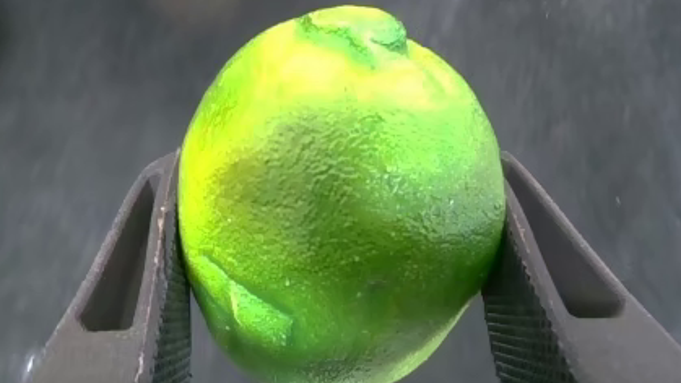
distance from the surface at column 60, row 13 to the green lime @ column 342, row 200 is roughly 15.2cm
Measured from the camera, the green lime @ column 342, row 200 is 7.3cm away.
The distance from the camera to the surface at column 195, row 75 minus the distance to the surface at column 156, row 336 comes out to 12.4cm.
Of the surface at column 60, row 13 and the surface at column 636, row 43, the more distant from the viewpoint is the surface at column 636, row 43.
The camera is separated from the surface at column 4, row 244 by 16.9cm.
